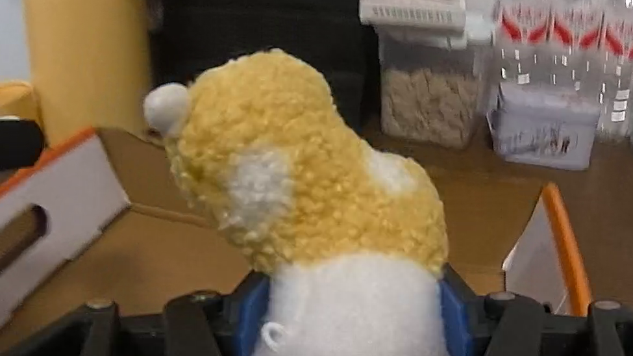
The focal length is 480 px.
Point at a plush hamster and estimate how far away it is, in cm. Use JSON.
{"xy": [339, 219], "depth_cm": 12.4}
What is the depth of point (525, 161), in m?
0.47
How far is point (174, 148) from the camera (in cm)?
12.3
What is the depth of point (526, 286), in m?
0.24
